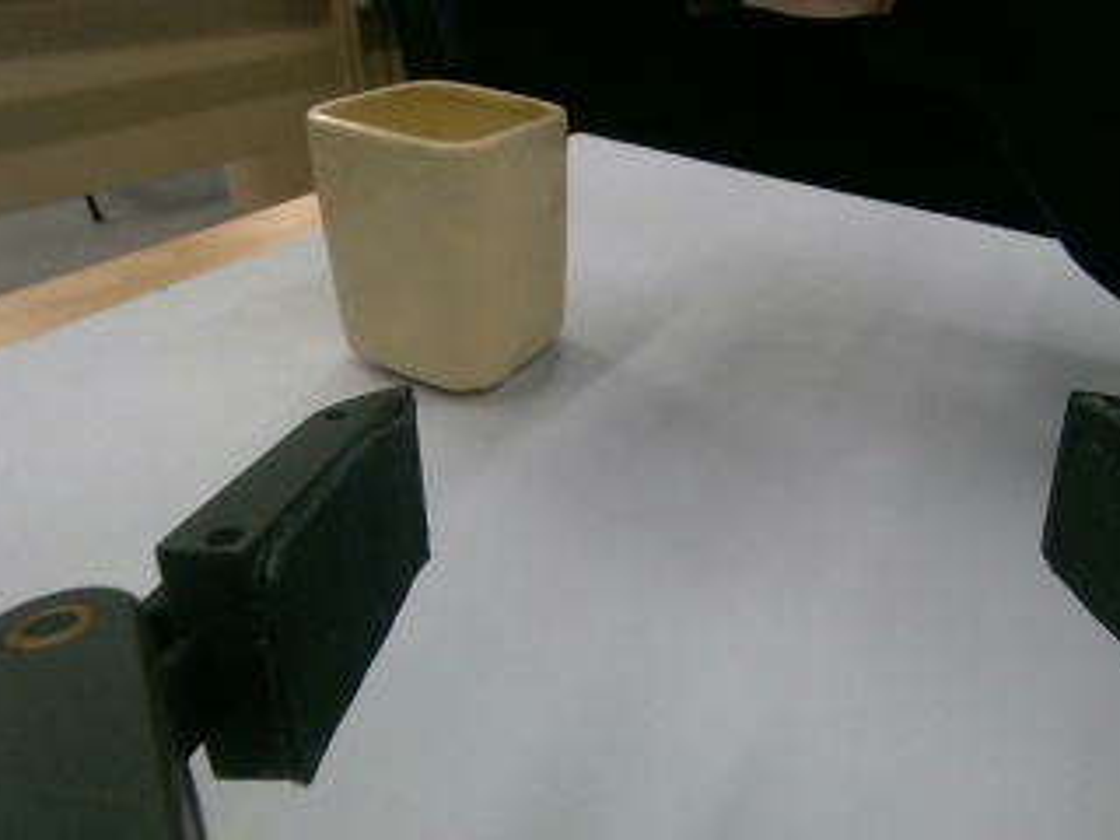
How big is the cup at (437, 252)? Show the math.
Actual size: about 13.8 cm
Edges: (437, 82), (437, 386)
Size in pixels = 386 - 82 = 304 px
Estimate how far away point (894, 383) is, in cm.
36.9
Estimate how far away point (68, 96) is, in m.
1.565
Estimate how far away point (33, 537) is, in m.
0.253
